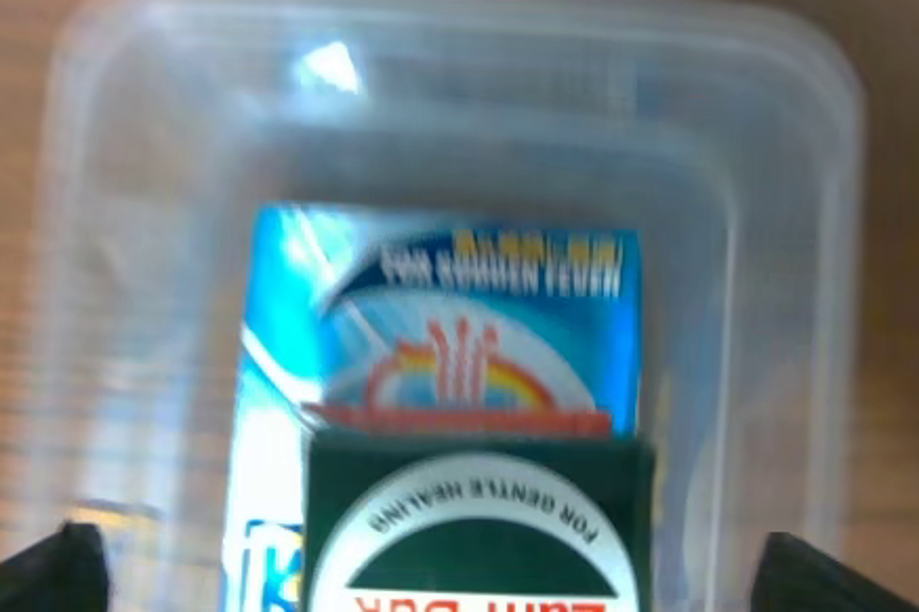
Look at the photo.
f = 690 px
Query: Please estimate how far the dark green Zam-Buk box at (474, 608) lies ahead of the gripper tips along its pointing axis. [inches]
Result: 1.6in.
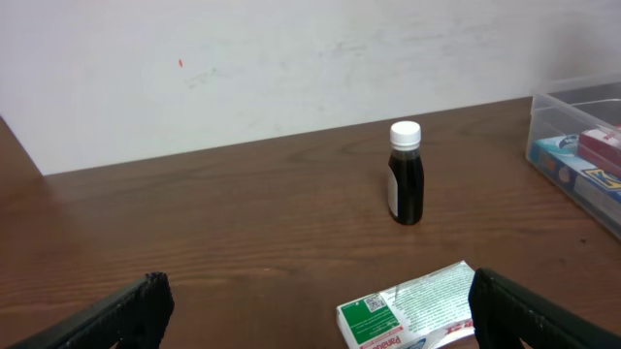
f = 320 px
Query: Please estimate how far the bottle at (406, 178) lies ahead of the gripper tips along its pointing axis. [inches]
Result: 8.8in.
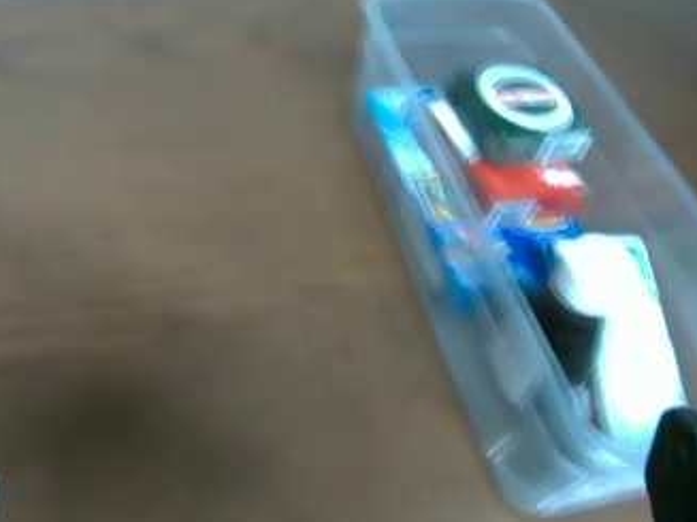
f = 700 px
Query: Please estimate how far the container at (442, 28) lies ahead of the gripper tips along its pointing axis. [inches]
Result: 16.2in.
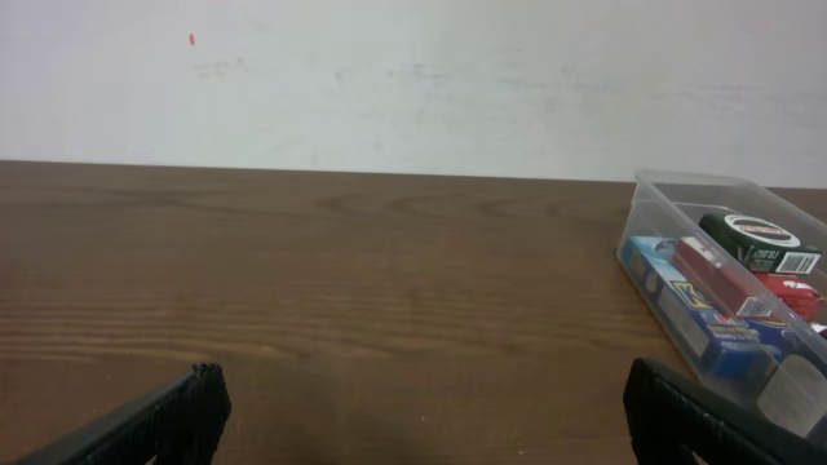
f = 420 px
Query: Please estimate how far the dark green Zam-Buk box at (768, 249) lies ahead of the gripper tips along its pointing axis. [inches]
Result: 8.8in.
